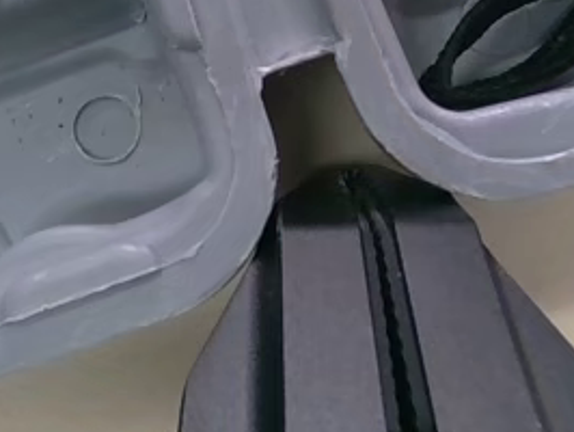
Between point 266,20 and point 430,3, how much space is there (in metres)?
0.025

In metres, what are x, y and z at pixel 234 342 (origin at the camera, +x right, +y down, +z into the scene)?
(-0.005, 0.011, 0.073)

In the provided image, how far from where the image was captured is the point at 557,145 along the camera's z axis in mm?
80

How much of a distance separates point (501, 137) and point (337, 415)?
33 mm

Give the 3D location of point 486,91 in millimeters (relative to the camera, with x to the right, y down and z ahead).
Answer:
(22, -14, 93)

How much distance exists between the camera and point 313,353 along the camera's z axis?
68 millimetres

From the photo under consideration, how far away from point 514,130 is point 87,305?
0.144ft

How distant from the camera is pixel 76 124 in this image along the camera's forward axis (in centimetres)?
10.3

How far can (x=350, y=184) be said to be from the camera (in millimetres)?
93

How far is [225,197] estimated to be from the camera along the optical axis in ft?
0.263

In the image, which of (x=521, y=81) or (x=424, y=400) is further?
(x=521, y=81)

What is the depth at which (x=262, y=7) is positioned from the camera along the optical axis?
0.268 feet

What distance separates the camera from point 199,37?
8.1 cm

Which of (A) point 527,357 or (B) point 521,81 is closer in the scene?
(A) point 527,357

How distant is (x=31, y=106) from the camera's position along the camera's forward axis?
10.4 cm

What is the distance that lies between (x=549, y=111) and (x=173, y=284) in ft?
0.129

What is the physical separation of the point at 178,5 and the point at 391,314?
0.036 metres

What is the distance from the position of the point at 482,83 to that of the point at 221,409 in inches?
1.93

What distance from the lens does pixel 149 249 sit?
0.263ft

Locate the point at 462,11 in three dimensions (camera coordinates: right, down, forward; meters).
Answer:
(0.020, -0.024, 0.097)
